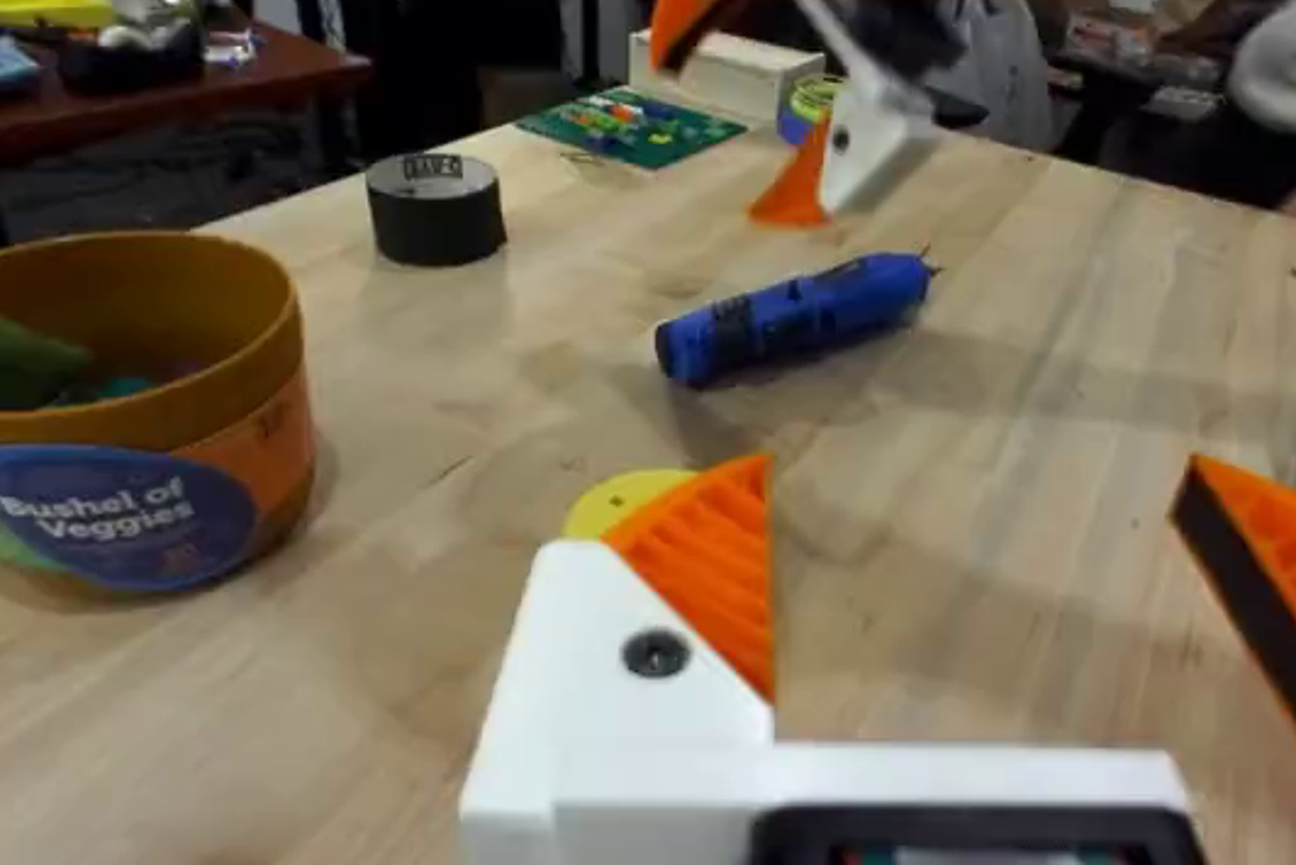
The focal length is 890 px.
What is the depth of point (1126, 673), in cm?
37.3
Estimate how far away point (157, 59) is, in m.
1.106
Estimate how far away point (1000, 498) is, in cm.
45.9
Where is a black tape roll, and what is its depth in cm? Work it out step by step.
Position in the image: (437, 208)
Edge pixels: (370, 217), (501, 201)
Size in the image = sqrt((501 - 370)**2 + (217 - 201)**2) = 132 px
Real size ~ 8.4 cm
Depth = focal length * real size / size in the image = 890 * 8.4 / 132 = 56.6 cm
